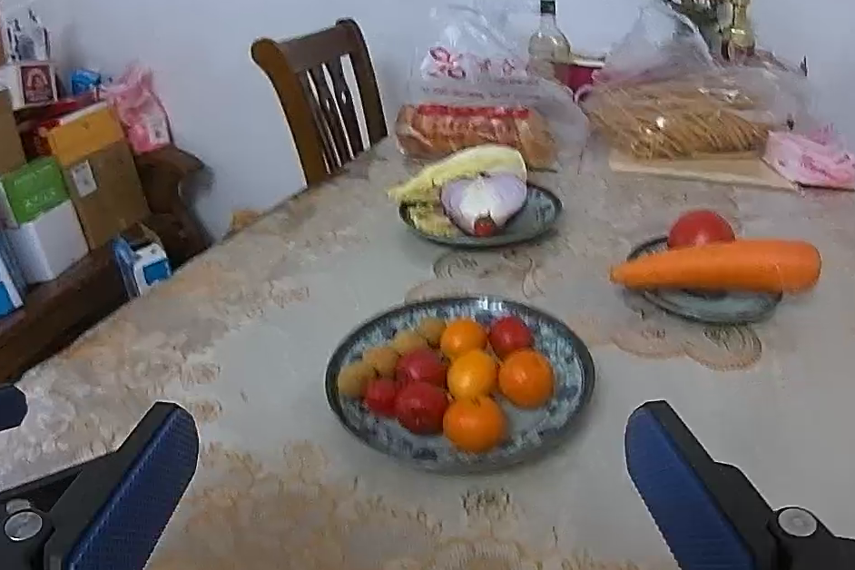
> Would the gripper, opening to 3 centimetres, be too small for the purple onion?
yep
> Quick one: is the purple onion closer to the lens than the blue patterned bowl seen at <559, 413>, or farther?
farther
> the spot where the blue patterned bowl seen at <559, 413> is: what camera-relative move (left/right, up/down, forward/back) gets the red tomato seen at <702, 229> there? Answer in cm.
left by 16.1 centimetres, down by 11.8 centimetres and back by 11.7 centimetres
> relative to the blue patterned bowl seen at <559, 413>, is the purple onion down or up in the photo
up
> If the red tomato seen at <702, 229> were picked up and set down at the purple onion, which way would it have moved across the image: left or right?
left
